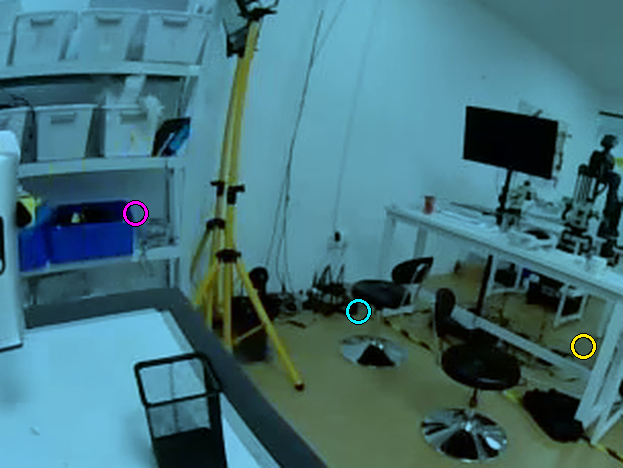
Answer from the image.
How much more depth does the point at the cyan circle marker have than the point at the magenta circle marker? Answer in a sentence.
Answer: Relative to the point at the magenta circle marker, the point at the cyan circle marker is further back by 2 ft.
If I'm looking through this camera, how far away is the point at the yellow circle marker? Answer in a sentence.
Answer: In this image, the depth of the point at the yellow circle marker is roughly 8 ft.
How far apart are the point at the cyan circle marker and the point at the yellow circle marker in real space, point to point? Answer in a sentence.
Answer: The straight-line distance between the point at the cyan circle marker and the point at the yellow circle marker is 5 ft.
